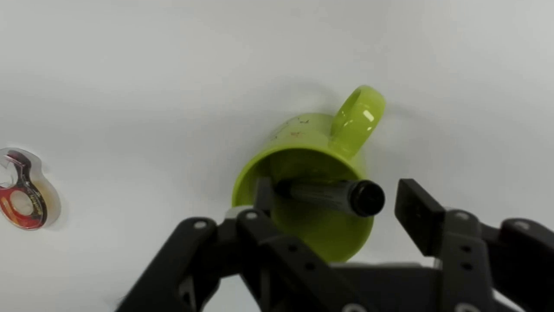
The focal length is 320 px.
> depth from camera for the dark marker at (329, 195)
18.5 centimeters
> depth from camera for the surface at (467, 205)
27.0 centimeters
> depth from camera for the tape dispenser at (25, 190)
34.9 centimeters
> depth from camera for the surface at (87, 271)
38.7 centimeters
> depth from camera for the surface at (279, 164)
27.2 centimeters
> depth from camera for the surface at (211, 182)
30.9 centimeters
